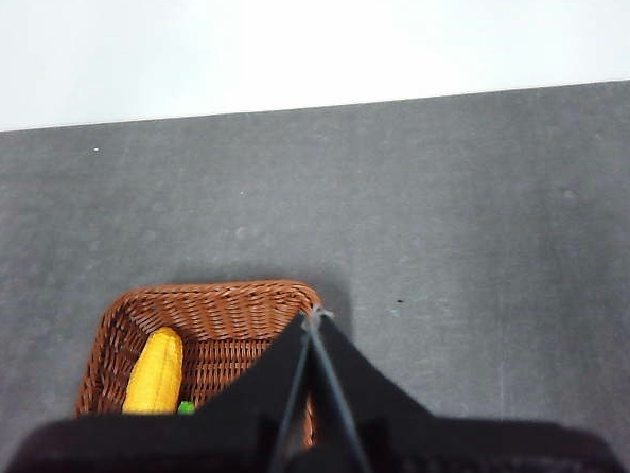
Q1. depth of the surface at (614, 238)
(Unit: cm) A rough figure will do. Digits only.
A1. 47

Q2. depth of the basket at (213, 311)
(Unit: cm) A rough figure will do. Digits only.
A2. 43

Q3. depth of the surface at (224, 92)
(Unit: cm) A rough figure will do. Digits only.
A3. 61

Q4. depth of the surface at (312, 125)
(Unit: cm) A rough figure will do. Digits only.
A4. 61

Q5. depth of the surface at (557, 298)
(Unit: cm) A rough figure will do. Digits only.
A5. 45

Q6. depth of the surface at (379, 297)
(Unit: cm) A rough figure will do. Digits only.
A6. 47

Q7. What's the distance from my viewpoint to the surface at (604, 419)? (Unit: cm) A rough figure will do. Digits only.
A7. 39

Q8. Tell me the distance from the viewpoint to the surface at (30, 167). (Unit: cm) A rough figure will do. Digits only.
A8. 63

